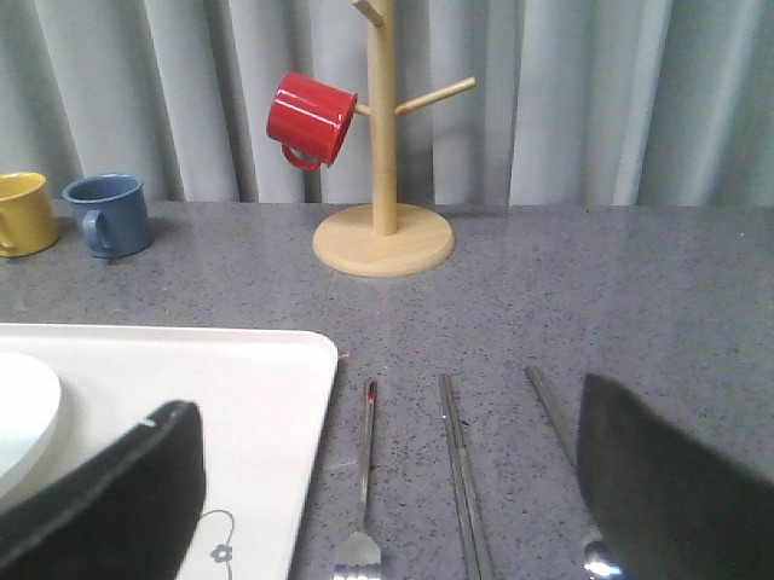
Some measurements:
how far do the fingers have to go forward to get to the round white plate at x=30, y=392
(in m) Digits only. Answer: 0.270
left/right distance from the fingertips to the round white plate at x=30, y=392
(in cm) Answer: 25.5 to the left
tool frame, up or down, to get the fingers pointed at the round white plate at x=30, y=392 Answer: down
